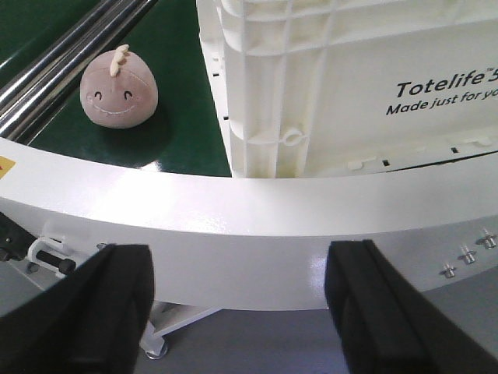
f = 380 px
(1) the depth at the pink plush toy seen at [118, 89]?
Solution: 40.2 cm.
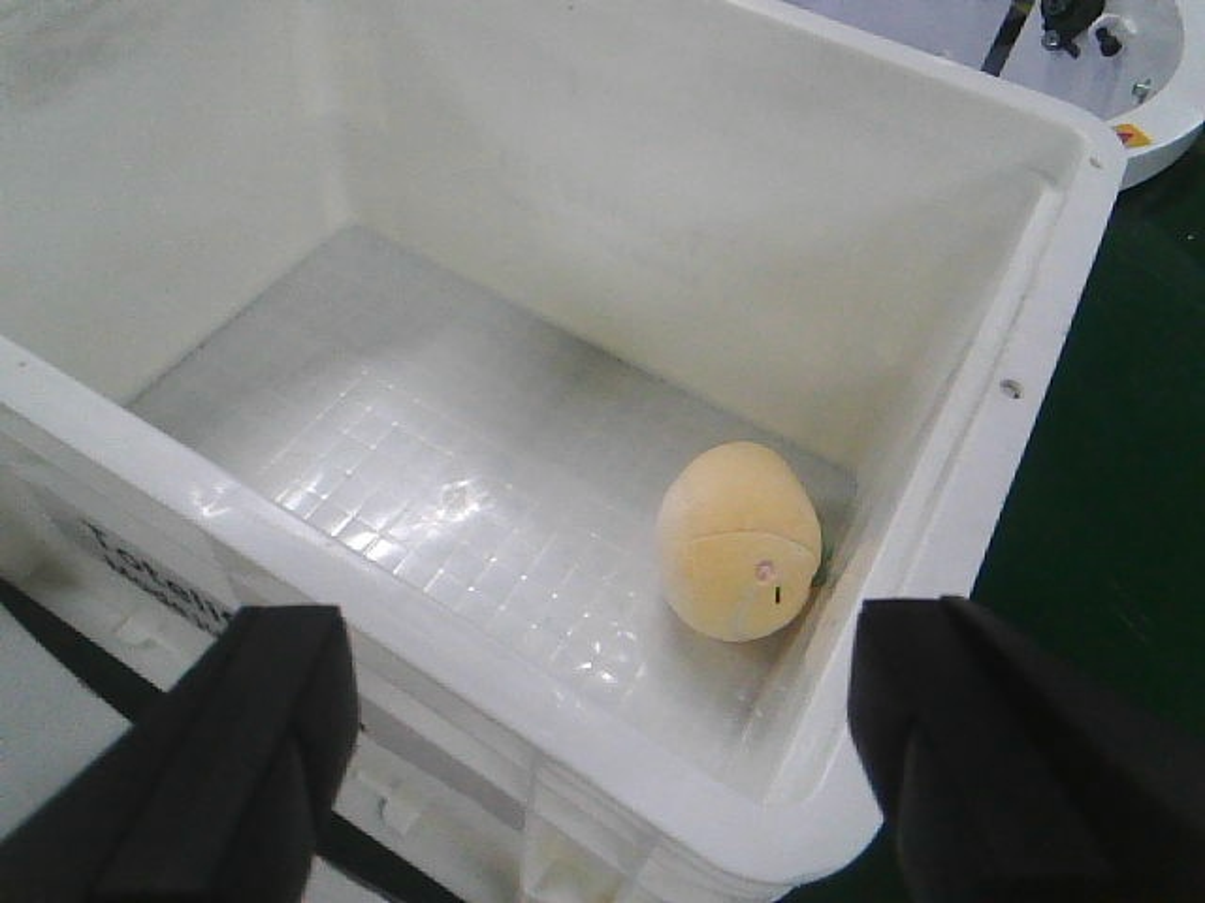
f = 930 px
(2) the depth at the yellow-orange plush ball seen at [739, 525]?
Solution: 37.6 cm.
